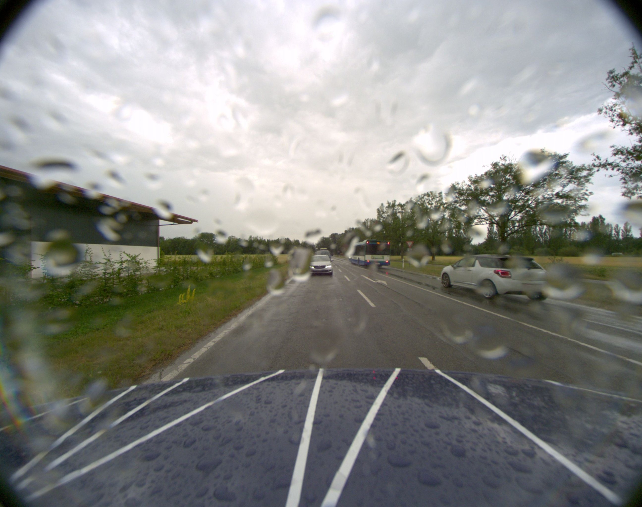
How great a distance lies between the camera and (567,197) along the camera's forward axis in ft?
60.6

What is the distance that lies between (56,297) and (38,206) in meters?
20.9

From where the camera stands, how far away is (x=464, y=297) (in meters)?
8.14

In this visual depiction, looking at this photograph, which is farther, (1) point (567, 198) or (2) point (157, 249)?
(2) point (157, 249)

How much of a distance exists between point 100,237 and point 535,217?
4369 centimetres

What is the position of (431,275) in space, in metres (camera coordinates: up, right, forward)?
(-1.43, 8.23, 16.92)

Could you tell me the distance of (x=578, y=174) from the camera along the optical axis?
65.8ft

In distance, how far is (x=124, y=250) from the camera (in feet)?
89.3

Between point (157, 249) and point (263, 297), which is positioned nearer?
point (263, 297)

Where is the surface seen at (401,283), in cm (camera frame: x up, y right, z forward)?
(-144, 410, 1170)

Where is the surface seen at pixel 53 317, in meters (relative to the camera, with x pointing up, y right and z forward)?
(-1.76, -7.70, 6.45)

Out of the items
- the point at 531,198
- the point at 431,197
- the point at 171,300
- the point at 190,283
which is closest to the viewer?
the point at 171,300

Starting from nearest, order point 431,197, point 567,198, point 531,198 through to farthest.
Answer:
point 567,198 < point 531,198 < point 431,197

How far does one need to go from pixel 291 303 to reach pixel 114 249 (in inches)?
1154

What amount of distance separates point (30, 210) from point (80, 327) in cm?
2196

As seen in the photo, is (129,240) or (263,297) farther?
(129,240)

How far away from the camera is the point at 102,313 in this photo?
7.13m

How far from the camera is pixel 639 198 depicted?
1237 cm

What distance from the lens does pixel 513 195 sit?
20131 mm

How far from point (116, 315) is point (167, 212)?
24492 mm

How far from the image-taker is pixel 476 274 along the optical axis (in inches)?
306

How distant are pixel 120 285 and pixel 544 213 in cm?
2951

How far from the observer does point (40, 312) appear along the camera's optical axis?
20.2 feet
